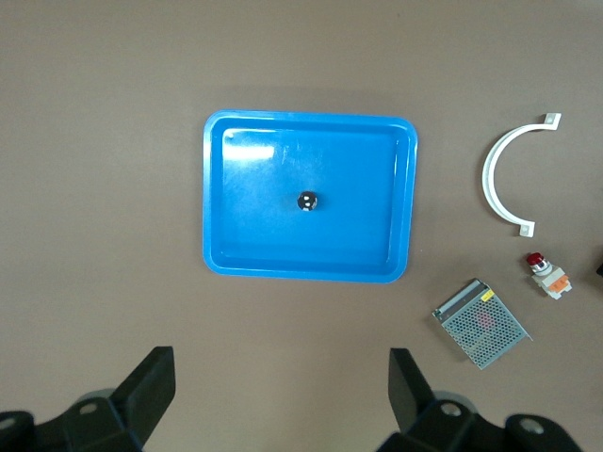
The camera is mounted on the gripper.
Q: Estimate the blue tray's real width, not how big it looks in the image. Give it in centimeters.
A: 33.3 cm.
